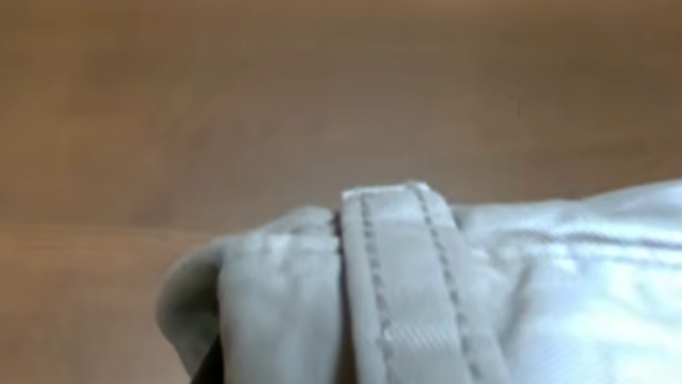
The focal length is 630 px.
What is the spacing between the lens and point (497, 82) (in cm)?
70.8

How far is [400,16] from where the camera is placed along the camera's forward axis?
72.4cm

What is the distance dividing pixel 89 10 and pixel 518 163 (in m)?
0.492

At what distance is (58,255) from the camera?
552mm

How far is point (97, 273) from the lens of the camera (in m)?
0.553

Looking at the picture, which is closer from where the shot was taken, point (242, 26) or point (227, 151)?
point (227, 151)

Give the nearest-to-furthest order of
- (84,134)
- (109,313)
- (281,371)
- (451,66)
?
(281,371), (109,313), (84,134), (451,66)

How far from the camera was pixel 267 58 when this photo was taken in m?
0.671

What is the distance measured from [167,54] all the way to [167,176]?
0.144 metres

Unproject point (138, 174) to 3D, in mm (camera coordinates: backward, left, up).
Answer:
(-596, 197, 17)

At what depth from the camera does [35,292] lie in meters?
0.537

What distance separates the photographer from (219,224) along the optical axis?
0.590m

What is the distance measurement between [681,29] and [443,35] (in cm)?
29.9

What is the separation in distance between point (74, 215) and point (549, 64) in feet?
1.766

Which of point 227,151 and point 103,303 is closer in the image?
point 103,303

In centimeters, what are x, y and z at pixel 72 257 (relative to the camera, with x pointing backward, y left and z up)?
(-55.5, 24.4, -6.0)

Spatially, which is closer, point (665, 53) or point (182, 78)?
point (182, 78)

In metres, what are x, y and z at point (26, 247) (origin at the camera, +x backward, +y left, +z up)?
(-0.550, 0.286, -0.052)

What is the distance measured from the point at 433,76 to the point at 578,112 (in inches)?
6.38

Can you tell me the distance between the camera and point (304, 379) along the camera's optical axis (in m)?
0.074

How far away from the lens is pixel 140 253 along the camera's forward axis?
566 mm

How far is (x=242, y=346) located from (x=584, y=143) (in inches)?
26.66

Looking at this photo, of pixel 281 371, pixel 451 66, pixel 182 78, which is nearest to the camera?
pixel 281 371
